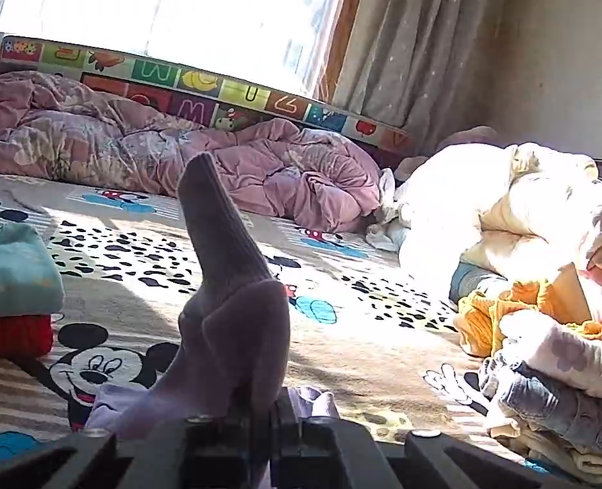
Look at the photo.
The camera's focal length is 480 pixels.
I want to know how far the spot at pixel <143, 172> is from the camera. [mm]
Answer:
approx. 1378 mm
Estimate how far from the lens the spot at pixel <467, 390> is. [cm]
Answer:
approx. 69.1 cm
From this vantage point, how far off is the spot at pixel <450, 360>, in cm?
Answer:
approx. 78.8 cm
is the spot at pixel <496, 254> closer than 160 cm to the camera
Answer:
yes
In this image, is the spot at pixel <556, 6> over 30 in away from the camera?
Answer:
yes
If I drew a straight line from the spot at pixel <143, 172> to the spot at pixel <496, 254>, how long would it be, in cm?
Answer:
approx. 101.4 cm
